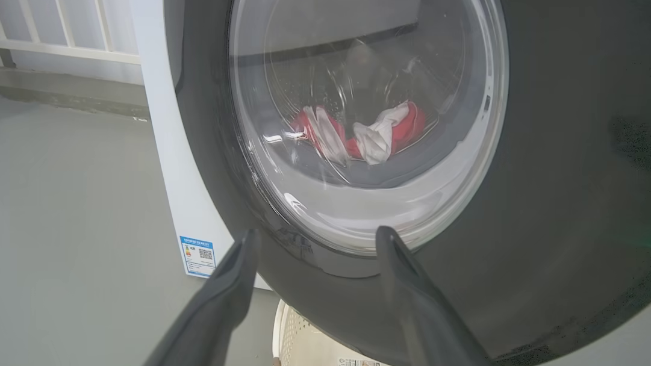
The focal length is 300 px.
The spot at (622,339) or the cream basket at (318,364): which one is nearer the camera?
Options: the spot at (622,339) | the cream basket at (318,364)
the cream basket at (318,364)
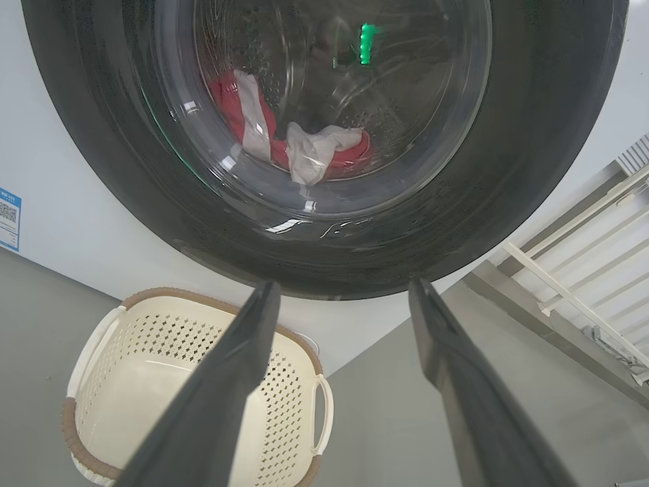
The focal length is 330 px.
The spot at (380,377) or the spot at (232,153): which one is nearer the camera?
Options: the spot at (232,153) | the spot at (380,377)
the spot at (232,153)
